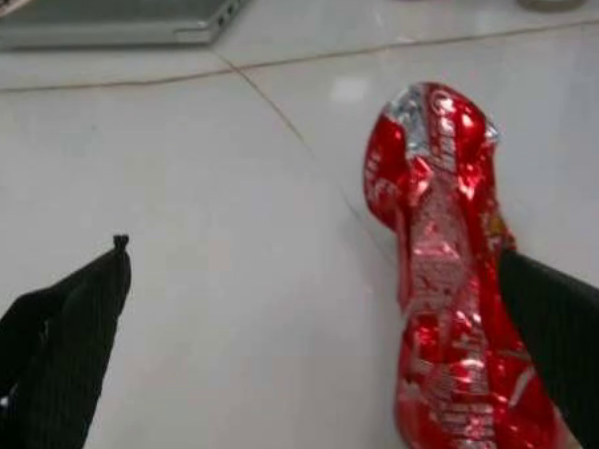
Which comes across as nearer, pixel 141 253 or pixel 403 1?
pixel 141 253

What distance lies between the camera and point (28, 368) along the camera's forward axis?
0.071m

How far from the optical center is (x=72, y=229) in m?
0.253

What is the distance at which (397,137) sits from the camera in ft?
0.612

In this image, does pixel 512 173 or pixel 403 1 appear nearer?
pixel 512 173

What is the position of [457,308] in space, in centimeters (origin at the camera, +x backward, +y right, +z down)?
(-14.6, 5.3, 2.1)

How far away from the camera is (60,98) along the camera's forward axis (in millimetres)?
379

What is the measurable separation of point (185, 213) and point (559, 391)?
0.201 metres

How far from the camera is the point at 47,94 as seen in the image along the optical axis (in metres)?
0.389

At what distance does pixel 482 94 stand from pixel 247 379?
217 mm

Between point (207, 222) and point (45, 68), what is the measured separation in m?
0.309

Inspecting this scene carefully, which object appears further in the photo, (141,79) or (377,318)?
(141,79)

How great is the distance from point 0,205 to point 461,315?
294mm

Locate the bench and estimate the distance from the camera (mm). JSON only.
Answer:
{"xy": [181, 265], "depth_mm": 223}

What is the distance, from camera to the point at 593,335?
8.8 centimetres

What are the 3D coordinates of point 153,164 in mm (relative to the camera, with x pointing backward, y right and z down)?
(-290, -100, -31)

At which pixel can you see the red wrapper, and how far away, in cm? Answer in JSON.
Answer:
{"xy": [450, 291], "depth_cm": 14.9}

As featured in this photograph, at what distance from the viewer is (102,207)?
0.868ft

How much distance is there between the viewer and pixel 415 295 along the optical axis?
15.0 cm
